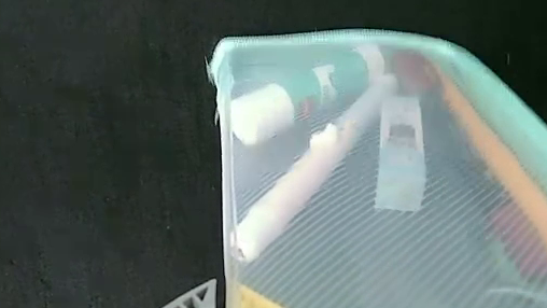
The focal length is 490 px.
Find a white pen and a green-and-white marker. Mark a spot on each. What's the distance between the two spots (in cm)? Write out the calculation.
White pen: at (303, 176), depth ~ 23.0 cm
Green-and-white marker: at (292, 95), depth ~ 24.1 cm
Gap in the image plane ~ 4.1 cm
Depth gap = 24.1 - 23.0 = 1.1 cm
Straight-line distance = sqrt(gap in the image plane**2 + depth gap**2) = sqrt(4.1**2 + 1.1**2) = 4.2 cm
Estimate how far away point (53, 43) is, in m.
0.270
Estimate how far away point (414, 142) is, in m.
0.234
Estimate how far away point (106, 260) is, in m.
0.281
